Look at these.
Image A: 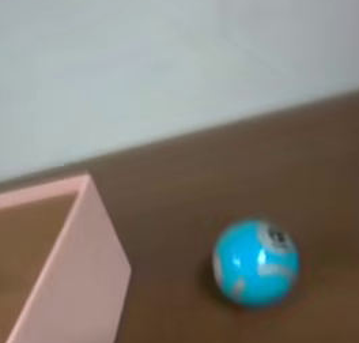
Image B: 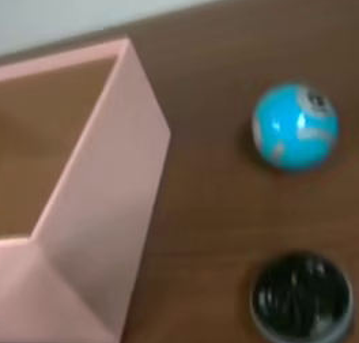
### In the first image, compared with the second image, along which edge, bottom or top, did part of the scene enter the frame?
top

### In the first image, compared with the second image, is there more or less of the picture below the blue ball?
less

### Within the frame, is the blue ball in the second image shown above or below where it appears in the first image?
above

